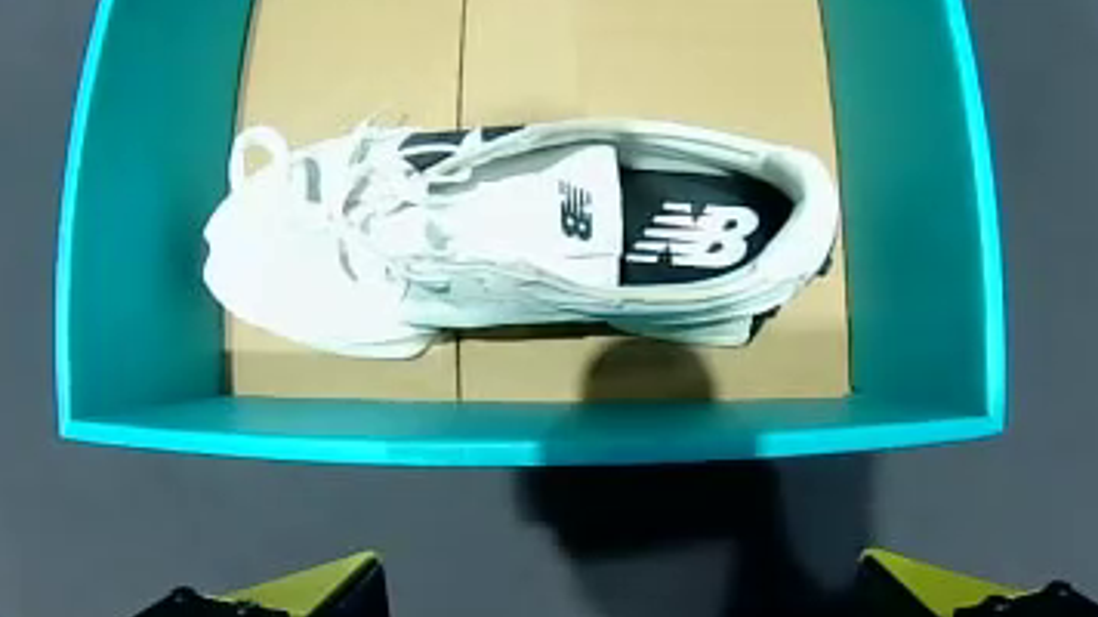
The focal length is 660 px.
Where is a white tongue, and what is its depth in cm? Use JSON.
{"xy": [541, 208], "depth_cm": 24.0}
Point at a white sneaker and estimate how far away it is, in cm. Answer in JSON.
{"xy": [377, 239], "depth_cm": 23.9}
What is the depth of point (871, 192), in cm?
31.1
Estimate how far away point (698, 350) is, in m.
0.341
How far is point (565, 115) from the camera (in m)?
0.341
